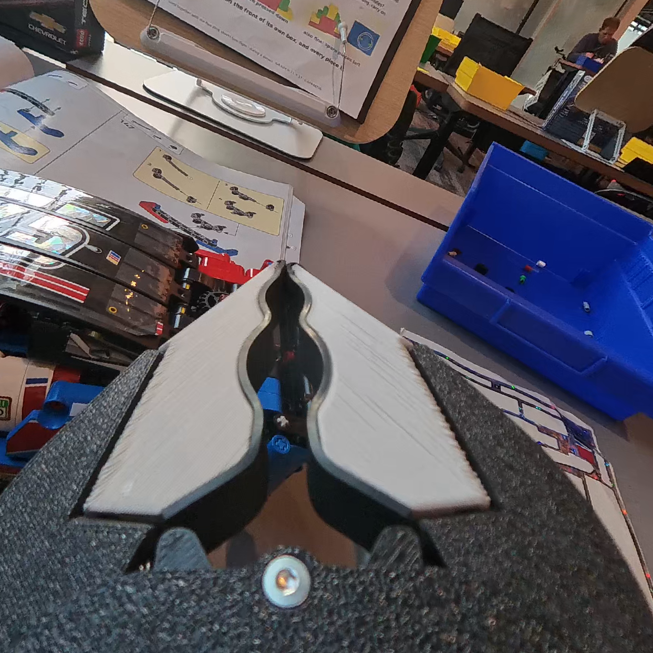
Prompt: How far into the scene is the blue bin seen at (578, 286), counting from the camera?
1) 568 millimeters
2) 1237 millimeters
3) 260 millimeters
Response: 1

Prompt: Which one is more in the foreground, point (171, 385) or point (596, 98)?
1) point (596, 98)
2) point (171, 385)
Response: 2

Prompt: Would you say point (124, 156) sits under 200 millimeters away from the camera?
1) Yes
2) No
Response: 2

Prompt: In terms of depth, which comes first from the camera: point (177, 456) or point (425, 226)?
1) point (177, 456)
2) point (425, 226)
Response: 1

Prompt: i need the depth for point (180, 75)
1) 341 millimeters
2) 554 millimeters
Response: 2

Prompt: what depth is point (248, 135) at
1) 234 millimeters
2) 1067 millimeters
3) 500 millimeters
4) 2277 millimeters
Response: 3

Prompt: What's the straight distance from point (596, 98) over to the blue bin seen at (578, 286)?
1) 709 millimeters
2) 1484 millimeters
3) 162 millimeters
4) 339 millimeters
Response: 2

